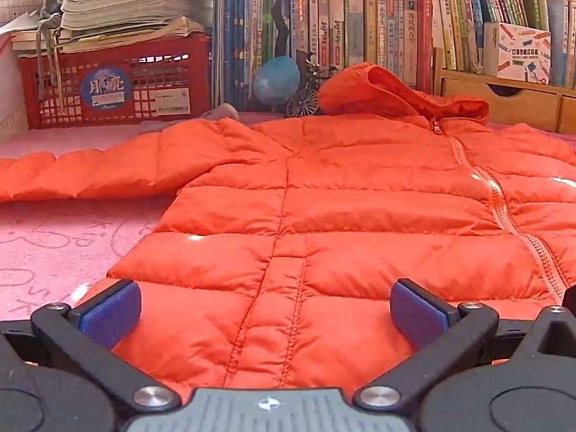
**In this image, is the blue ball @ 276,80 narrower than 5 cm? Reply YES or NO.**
NO.

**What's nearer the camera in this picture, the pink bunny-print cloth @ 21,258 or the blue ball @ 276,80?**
The pink bunny-print cloth.

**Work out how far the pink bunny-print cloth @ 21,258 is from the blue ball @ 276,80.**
43.6 cm.

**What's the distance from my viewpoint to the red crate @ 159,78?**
58.9 cm.

